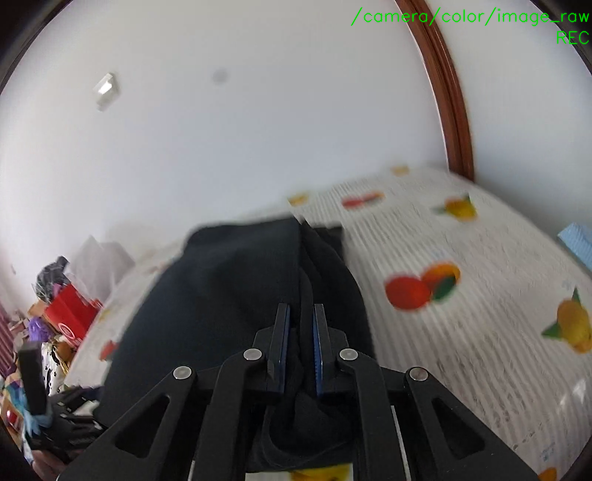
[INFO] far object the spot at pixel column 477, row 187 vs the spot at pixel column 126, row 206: The spot at pixel column 126, row 206.
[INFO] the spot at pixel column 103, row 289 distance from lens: 52.4 centimeters.
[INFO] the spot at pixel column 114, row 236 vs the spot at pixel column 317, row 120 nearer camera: The spot at pixel column 317, row 120.
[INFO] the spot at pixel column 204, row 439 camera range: 3.9 centimeters.
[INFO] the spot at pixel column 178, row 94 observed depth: 36.9 centimeters.
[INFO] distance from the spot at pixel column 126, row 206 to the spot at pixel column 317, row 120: 53.2 centimeters.
